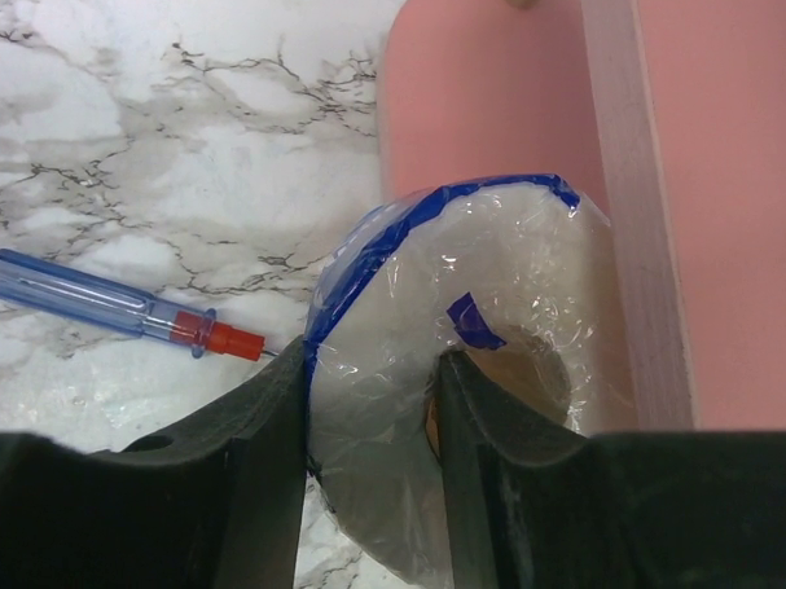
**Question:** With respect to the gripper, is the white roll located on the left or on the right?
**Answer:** right

